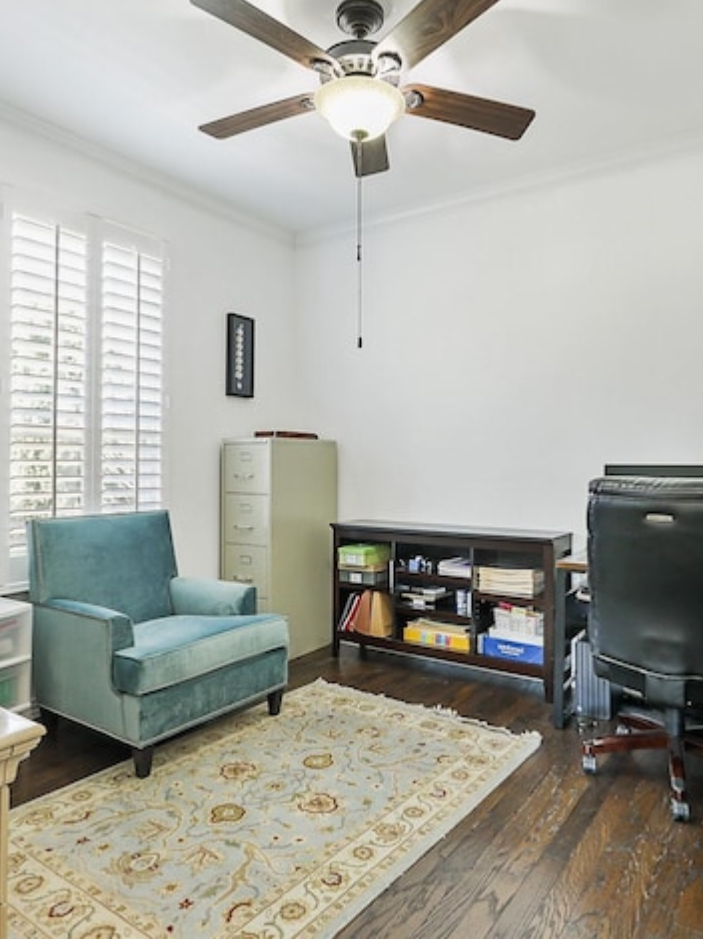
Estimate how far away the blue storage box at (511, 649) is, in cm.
341.4
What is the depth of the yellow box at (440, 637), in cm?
368.6
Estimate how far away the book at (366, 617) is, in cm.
392.6
